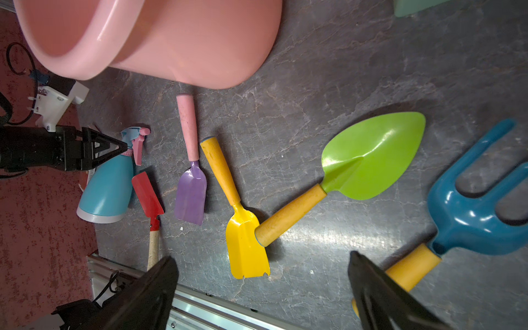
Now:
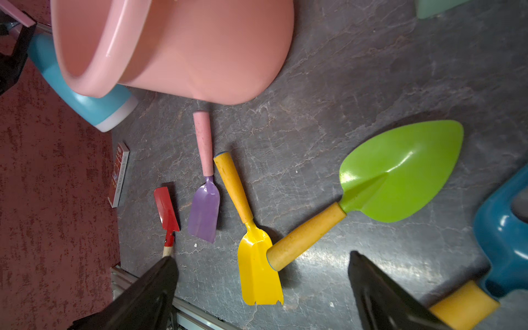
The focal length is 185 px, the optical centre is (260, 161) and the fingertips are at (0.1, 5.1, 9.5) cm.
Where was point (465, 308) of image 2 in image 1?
[416, 265]
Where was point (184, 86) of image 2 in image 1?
[166, 68]
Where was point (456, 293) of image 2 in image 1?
[411, 254]
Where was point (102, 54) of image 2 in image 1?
[93, 37]
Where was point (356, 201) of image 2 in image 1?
[335, 182]
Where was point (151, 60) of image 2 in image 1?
[142, 43]
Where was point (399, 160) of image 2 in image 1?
[373, 146]
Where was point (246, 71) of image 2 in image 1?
[235, 56]
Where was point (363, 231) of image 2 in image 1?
[340, 208]
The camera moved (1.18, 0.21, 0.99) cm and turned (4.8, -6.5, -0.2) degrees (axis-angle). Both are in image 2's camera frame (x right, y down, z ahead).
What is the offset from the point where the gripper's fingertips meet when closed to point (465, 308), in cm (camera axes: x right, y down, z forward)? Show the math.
Same point in image 1: (416, 265)
Lens distortion: small
With the camera's turn undone = (416, 265) rotated by (-4.8, 6.5, 0.2) degrees = (466, 301)
Shift in y = 301 - 308 = -7 px, too small to triangulate
Depth by eye ≈ 14.3 cm
Right of the camera ≈ 15.9 cm
Down from the camera ≈ 10.6 cm
Offset = (right, down, depth) - fingertips = (15.9, 10.6, 14.3) - (0.1, 5.1, 9.5) = (15.8, 5.5, 4.8) cm
Between the fingers? no
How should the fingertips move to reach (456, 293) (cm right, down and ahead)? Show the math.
Same point in image 1: (411, 254)
Lens distortion: small
With the camera's turn undone = (411, 254) rotated by (-4.8, 6.5, 0.2) degrees = (459, 287)
Shift in y = 287 - 293 = -6 px, too small to triangulate
Depth by eye ≈ 15.0 cm
Right of the camera ≈ 15.9 cm
Down from the camera ≈ 10.0 cm
Offset = (right, down, depth) - fingertips = (15.9, 10.0, 15.0) - (0.1, 5.1, 9.5) = (15.8, 4.9, 5.5) cm
Between the fingers? no
